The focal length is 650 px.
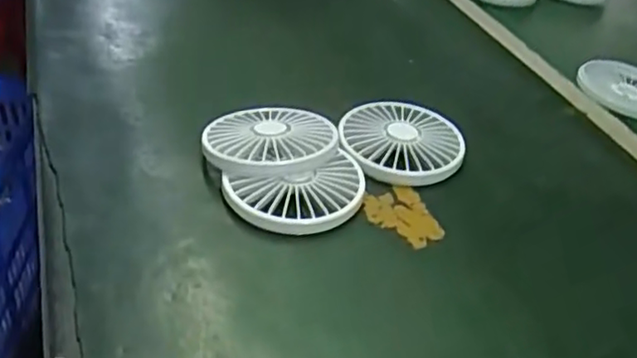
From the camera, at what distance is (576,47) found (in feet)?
2.577

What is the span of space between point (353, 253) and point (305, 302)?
0.052m

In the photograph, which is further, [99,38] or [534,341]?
[99,38]

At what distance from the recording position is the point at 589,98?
21.93 inches

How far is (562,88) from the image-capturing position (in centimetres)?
56.0

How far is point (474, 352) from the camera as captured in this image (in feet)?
1.079

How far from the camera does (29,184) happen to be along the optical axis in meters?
1.102

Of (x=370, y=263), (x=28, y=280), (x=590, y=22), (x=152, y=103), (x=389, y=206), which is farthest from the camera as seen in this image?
(x=28, y=280)

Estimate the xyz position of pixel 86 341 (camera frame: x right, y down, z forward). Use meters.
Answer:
(-0.111, 0.078, 0.314)

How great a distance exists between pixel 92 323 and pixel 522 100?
38.6cm

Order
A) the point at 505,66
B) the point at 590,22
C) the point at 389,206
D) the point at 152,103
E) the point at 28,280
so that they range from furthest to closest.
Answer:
the point at 28,280, the point at 590,22, the point at 505,66, the point at 152,103, the point at 389,206

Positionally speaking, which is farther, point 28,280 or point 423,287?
point 28,280

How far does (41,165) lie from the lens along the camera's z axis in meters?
0.408

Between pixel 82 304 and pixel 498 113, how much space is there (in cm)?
34.6

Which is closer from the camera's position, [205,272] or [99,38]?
[205,272]

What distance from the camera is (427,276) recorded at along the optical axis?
368 mm

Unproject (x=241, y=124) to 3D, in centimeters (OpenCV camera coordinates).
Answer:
(-5.2, -3.7, 43.9)

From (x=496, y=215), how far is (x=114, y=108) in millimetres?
280

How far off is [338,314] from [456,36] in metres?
0.359

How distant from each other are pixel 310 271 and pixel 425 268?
0.066 metres

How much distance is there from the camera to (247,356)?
0.311m

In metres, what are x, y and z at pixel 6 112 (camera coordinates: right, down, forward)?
(-0.510, -0.109, 1.066)

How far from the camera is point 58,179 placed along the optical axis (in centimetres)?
40.0
